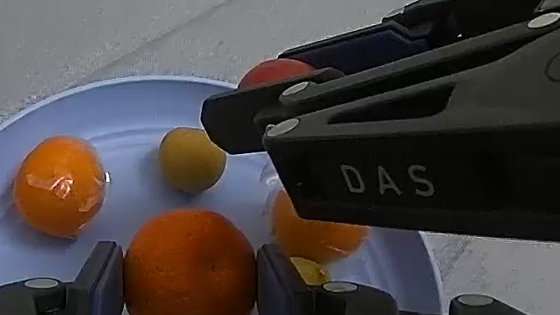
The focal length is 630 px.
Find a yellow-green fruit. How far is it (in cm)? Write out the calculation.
Pixel: (193, 161)
Opposite edges: (164, 135), (214, 184)
Apparent size = √((214 - 164)² + (184 - 135)²) = 70 px
Real size ≈ 2.9 cm
Depth = focal length · real size / apparent size = 630 · 2.9 / 70 = 26.1 cm
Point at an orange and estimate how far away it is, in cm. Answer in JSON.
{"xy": [189, 281], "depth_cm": 13.9}
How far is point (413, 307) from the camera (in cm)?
23.0
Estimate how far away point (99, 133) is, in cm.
27.1
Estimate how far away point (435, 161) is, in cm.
9.4
